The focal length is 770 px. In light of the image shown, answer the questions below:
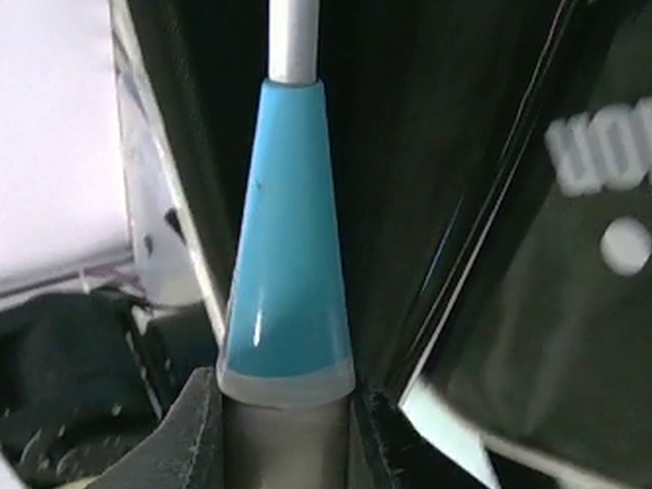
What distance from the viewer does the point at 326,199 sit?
0.391ft

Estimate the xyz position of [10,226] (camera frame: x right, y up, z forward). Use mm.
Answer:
(-281, 16, 675)

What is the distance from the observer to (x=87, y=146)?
654mm

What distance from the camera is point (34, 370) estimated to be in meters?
0.33

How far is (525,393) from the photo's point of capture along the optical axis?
0.20m

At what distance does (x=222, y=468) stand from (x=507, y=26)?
10.7cm

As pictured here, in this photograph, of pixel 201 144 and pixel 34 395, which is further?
pixel 34 395

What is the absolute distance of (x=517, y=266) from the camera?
193 millimetres

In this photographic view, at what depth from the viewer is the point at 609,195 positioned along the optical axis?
0.16m

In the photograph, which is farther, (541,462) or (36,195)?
(36,195)

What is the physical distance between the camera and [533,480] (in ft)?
0.74

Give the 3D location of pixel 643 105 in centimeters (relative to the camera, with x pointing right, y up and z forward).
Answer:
(6.0, 2.6, 15.0)

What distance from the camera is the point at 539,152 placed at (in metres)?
0.18

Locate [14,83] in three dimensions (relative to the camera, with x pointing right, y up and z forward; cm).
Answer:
(-23.7, 12.2, 58.4)

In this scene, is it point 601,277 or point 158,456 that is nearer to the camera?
point 158,456

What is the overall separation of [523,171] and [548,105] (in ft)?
0.06

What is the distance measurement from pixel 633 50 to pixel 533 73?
2.4 cm

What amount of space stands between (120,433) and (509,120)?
0.769 feet

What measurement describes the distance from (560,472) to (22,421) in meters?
0.22

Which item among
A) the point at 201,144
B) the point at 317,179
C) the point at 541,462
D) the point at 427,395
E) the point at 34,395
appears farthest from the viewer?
the point at 34,395

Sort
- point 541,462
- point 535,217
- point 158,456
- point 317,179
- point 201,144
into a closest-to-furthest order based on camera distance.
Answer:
point 158,456 < point 317,179 < point 201,144 < point 535,217 < point 541,462

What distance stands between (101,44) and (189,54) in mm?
492

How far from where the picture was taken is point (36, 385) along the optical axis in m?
0.32
